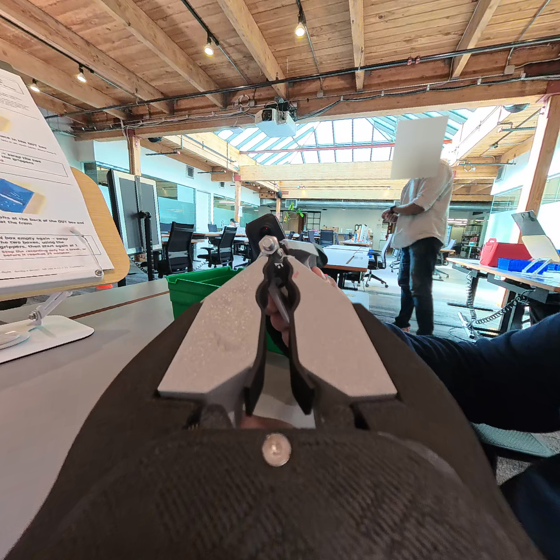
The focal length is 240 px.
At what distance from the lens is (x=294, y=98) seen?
4069 millimetres

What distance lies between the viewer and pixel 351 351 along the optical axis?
0.076 meters

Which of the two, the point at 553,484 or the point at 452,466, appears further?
the point at 553,484

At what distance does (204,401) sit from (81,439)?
2.7cm

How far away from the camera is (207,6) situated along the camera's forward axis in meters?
2.793

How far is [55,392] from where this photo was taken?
11.50 inches

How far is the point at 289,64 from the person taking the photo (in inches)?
144.07

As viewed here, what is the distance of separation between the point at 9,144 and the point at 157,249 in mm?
749

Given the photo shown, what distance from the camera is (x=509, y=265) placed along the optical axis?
7.714 ft

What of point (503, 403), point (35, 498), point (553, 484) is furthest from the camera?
point (503, 403)

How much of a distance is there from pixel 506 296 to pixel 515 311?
50.19 inches

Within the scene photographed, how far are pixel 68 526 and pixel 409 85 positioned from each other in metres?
4.857

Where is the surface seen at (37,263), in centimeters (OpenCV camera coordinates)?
(-35.2, -2.4, 35.3)

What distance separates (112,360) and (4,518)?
21.1 centimetres

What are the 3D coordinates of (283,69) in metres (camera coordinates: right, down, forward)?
(0.054, -3.248, 3.753)

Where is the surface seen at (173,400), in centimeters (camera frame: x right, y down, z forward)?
(-2.7, 3.1, 6.2)

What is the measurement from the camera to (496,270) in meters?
2.269

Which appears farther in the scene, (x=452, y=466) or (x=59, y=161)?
(x=59, y=161)

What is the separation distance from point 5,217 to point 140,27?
4129 millimetres

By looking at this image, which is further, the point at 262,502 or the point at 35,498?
the point at 35,498

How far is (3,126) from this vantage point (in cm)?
39.2

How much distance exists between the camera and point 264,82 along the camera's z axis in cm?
365.8

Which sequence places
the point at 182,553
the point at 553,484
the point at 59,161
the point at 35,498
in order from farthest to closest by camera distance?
the point at 59,161, the point at 553,484, the point at 35,498, the point at 182,553
